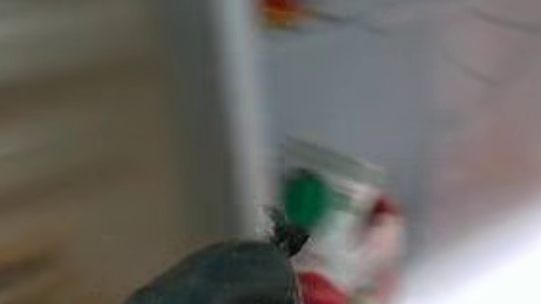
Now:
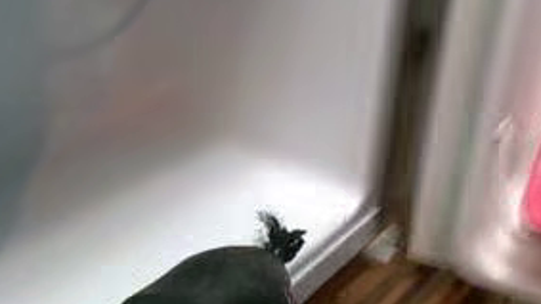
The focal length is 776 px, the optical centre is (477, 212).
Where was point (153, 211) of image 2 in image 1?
[510, 242]
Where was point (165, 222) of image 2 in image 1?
[519, 251]
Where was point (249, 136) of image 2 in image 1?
out of view
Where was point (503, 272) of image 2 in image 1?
out of view
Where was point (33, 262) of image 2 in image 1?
[431, 275]
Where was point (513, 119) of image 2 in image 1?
out of view
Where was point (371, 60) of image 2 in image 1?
out of view
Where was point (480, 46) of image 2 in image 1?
out of view
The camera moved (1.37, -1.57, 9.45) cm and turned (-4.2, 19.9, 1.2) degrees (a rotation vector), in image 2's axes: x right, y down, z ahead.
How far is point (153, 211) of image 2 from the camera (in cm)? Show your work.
Match in image 1: (510, 242)
Lens distortion: small
Without the rotation = (510, 242) rotated by (4.2, -19.9, -1.2) degrees = (233, 187)
Disparity in x = 233 - 153 = 80 px
Pixels from centre = 233 - 477 = -244 px
Depth = (focal length × move right - pixels from centre × move ahead) / disparity = (776 × 1.37 - (-244) × 9.45) / 80 = (1063.12 - (-2305.8)) / 80 = 3368.92 / 80 = 42.1 cm
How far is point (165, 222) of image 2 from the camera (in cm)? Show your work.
Match in image 1: (519, 251)
Lens distortion: small
Without the rotation = (519, 251) rotated by (4.2, -19.9, -1.2) degrees = (243, 196)
Disparity in x = 243 - 165 = 78 px
Pixels from centre = 243 - 477 = -234 px
Depth = (focal length × move right - pixels from centre × move ahead) / disparity = (776 × 1.37 - (-234) × 9.45) / 78 = (1063.12 - (-2211.3)) / 78 = 3274.42 / 78 = 42.0 cm
